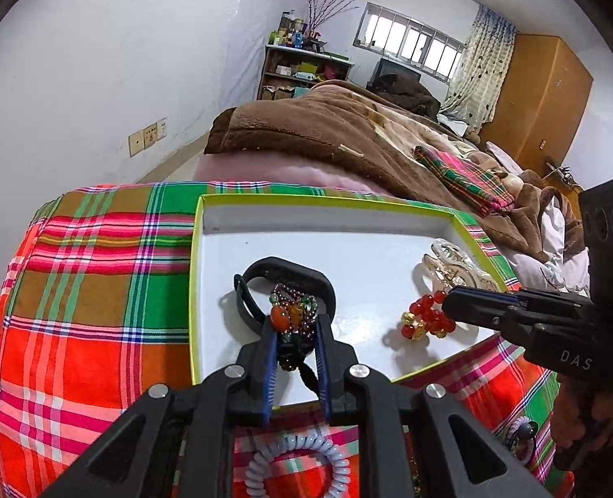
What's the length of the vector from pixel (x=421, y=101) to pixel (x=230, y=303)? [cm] 234.1 cm
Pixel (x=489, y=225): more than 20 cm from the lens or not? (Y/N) Y
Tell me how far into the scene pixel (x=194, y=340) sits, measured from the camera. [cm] 10.7 cm
